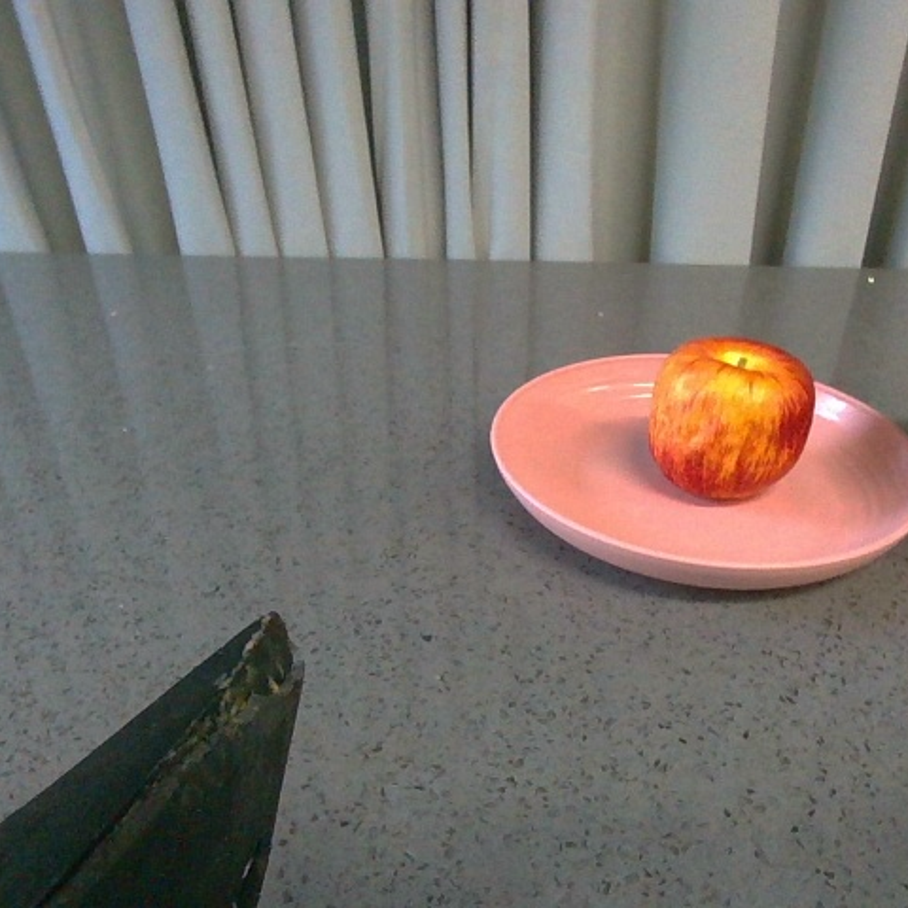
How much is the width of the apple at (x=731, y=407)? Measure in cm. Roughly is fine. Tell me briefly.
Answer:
The span of the apple at (x=731, y=407) from edge to edge is 7cm.
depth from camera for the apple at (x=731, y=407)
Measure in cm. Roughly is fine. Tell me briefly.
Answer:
From the viewpoint of this photo, the apple at (x=731, y=407) is 30cm away.
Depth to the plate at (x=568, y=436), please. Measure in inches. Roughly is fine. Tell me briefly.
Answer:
The camera is separated from the plate at (x=568, y=436) by 15in.
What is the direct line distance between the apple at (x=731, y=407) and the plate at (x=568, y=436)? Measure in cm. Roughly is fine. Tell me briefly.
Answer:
From the apple at (x=731, y=407) to the plate at (x=568, y=436) it is 10cm.
